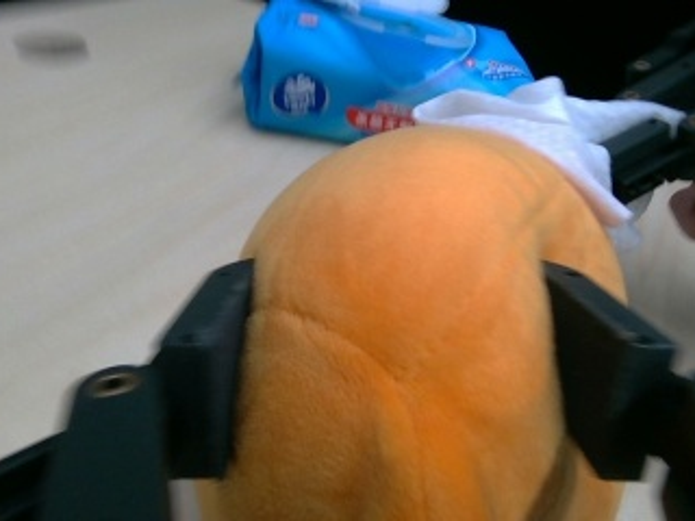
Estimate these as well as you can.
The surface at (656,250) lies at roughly 301 millimeters from the camera.
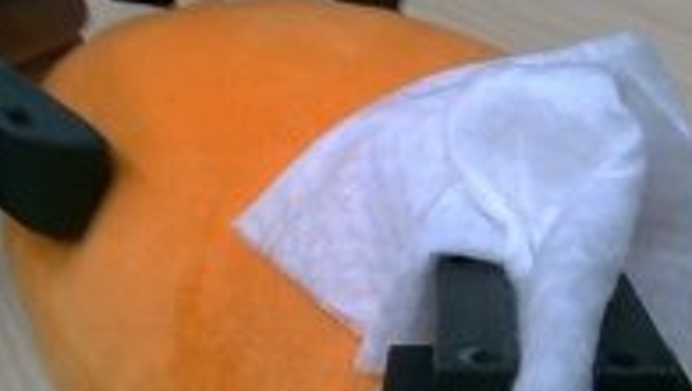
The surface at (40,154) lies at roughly 115 millimeters from the camera.
